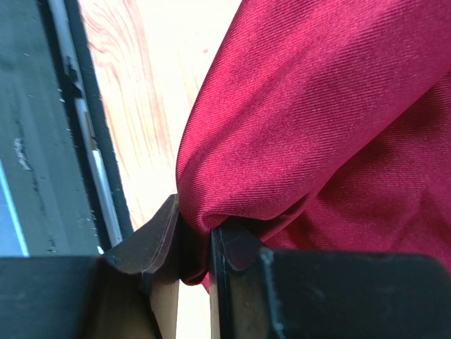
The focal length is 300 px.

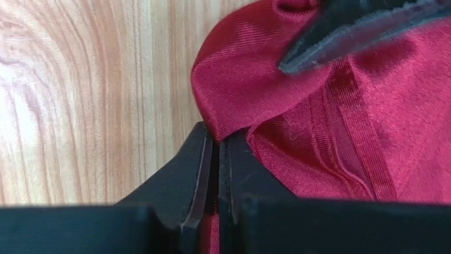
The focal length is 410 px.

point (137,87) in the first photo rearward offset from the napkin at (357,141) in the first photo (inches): 2.6
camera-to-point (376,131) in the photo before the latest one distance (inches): 3.9
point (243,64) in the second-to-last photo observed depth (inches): 4.1
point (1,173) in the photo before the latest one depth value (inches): 10.4
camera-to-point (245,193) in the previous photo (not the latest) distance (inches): 3.8
